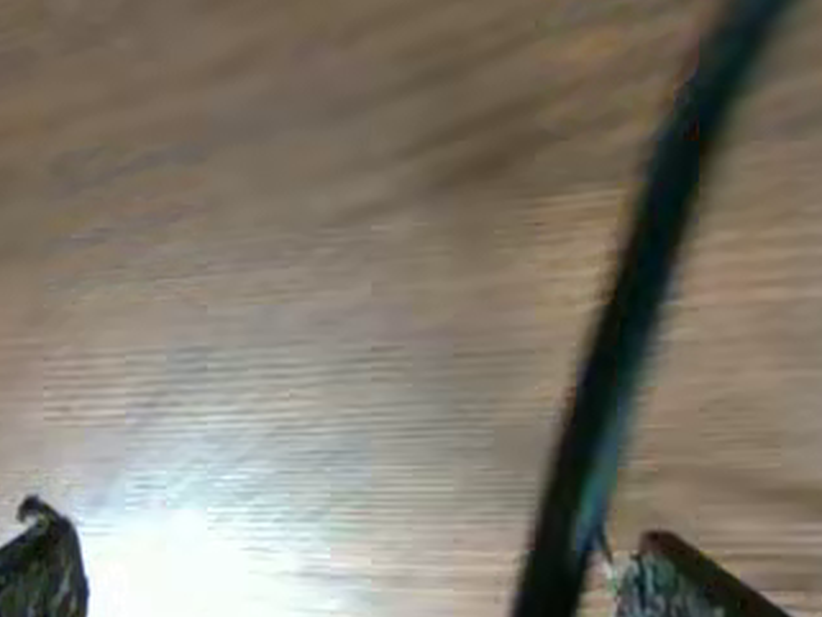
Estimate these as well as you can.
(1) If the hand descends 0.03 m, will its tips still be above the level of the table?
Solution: yes
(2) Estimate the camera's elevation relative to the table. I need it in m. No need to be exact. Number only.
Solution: 0.12
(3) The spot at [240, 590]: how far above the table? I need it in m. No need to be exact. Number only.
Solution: 0.00
